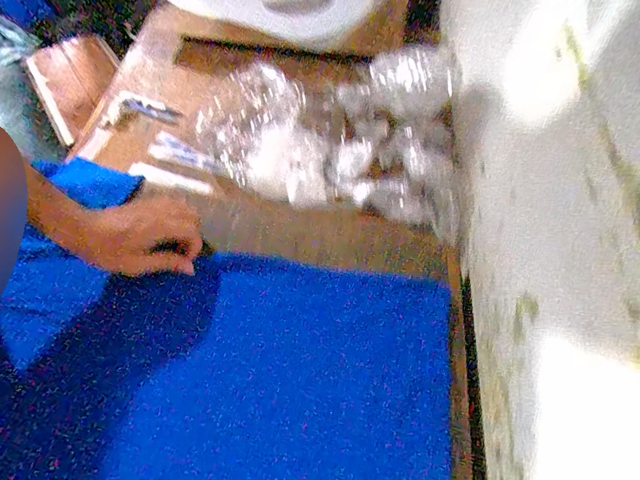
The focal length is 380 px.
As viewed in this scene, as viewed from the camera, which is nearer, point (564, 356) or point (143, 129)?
point (564, 356)

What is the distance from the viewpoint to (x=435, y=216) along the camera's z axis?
1.691ft

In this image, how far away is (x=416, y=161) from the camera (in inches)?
20.37

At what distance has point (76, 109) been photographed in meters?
0.985

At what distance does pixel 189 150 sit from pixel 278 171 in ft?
0.525

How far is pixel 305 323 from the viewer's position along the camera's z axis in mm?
451

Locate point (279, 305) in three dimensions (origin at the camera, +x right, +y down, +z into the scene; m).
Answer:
(-0.049, 0.079, 0.449)

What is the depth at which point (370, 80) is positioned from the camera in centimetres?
61.7

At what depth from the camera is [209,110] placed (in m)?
0.609

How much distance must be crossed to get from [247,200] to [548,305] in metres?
0.388

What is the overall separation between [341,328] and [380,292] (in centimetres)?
6.4

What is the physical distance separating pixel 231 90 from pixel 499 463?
0.625m

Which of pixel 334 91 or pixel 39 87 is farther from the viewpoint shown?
pixel 39 87

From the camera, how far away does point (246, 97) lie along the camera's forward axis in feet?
2.059

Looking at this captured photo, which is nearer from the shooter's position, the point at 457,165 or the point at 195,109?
the point at 457,165

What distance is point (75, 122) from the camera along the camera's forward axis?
0.966 metres

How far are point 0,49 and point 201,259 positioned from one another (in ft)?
4.299

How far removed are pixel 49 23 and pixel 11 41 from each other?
131 mm

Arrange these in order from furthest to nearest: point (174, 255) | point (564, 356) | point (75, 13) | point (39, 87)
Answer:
point (75, 13) → point (39, 87) → point (174, 255) → point (564, 356)

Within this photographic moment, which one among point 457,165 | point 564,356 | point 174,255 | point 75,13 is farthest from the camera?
point 75,13

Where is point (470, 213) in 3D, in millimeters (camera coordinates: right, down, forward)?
(188, -34, 477)

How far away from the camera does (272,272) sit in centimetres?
44.0

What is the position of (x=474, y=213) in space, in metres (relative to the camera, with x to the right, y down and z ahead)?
(0.190, -0.032, 0.472)
